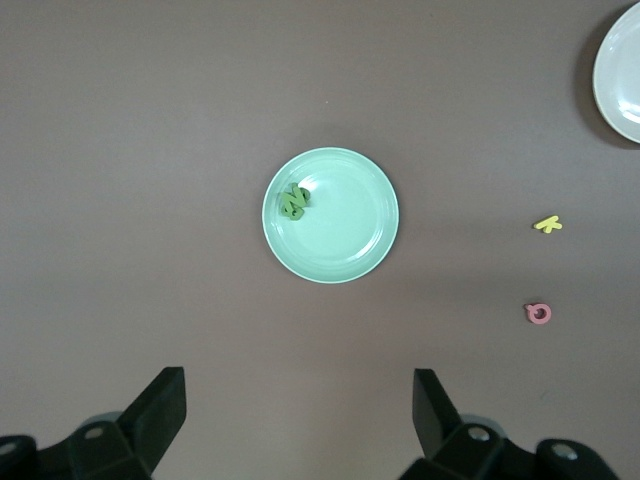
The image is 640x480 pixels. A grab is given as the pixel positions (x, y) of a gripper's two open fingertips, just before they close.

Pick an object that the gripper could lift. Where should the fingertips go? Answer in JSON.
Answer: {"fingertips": [[265, 183], [313, 207]]}

